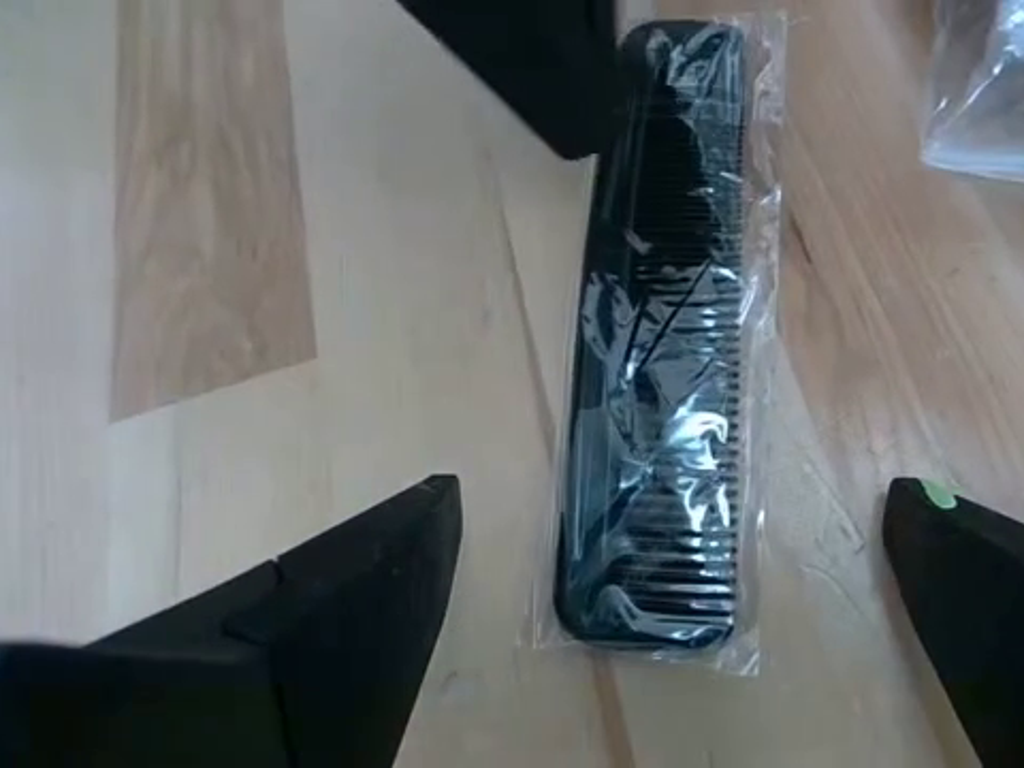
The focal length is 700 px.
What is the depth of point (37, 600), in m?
0.13
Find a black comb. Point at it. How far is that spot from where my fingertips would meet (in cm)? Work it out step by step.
Where the fingertips would meet: pixel (678, 506), depth ≈ 10.9 cm
Black comb: pixel (645, 589), depth ≈ 11.2 cm
Ahead = object depth − fingertip depth = 11.2 − 10.9 = 0.3 cm
Right of the fingertips ≈ -0.5 cm
Down from the fingertips ≈ 1.4 cm
Total distance = √(ahead² + right² + down²) = √(0.3² + (-0.5)² + 1.4²) = 1.5 cm
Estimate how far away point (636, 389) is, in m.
0.12
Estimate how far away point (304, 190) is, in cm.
15.4
